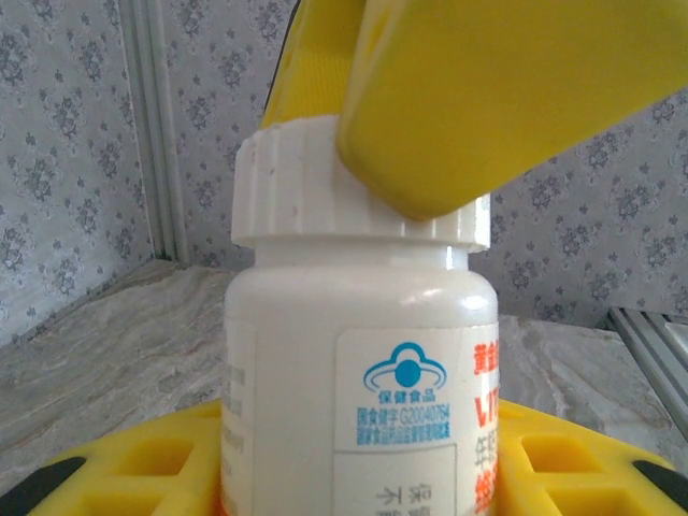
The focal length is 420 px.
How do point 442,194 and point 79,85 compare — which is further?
point 79,85

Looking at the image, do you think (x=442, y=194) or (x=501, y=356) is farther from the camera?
(x=501, y=356)

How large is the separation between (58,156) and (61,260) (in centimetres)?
13.2

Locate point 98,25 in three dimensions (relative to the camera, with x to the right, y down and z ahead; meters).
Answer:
(-0.329, -0.306, 0.547)

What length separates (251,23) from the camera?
579 millimetres

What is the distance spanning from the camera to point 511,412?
7.9 cm

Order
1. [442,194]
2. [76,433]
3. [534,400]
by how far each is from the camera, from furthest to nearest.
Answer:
1. [534,400]
2. [76,433]
3. [442,194]

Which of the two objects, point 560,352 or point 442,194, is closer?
point 442,194

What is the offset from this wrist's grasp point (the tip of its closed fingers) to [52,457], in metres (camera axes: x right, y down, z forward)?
(-0.249, 0.131, 0.255)

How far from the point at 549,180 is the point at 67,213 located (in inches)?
25.47

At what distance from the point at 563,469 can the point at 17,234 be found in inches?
22.96

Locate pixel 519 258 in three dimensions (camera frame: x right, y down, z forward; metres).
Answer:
(0.258, 0.000, 0.637)

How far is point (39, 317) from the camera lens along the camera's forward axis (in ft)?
1.70

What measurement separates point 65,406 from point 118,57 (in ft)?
1.54

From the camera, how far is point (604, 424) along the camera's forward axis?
1.380 feet

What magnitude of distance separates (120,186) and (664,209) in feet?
2.54

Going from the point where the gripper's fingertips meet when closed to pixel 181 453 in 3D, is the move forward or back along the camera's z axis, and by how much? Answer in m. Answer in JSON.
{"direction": "back", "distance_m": 0.024}

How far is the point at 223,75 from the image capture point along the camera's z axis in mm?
617

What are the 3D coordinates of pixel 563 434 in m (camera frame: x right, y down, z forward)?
(0.036, 0.030, 0.070)

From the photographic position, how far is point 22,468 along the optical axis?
0.34 m

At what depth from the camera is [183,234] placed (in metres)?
0.74

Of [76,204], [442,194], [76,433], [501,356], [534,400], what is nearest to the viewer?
[442,194]

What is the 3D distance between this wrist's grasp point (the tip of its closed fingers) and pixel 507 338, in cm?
50.1

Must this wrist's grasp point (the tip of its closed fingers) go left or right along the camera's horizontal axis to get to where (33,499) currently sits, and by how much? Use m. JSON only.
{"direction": "left", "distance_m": 0.043}

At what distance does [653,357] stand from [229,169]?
651 mm

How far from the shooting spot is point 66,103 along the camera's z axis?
20.32 inches

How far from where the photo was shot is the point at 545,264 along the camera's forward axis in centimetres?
63.3
